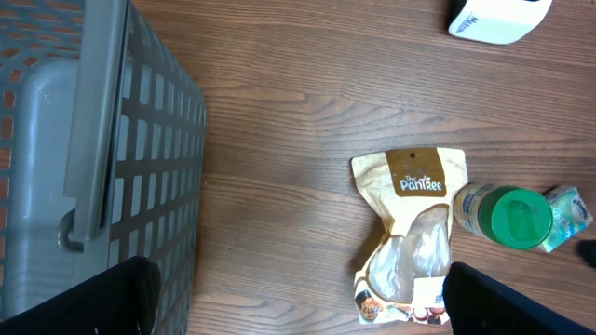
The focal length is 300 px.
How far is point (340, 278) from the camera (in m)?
0.410
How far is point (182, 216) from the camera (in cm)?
31.2
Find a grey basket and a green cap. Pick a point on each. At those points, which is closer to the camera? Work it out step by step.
Grey basket: pixel (102, 107), depth ≈ 12.7 cm
Green cap: pixel (516, 212), depth ≈ 32.0 cm
Depths: 12.7 < 32.0
Closer: grey basket
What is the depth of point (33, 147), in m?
0.390
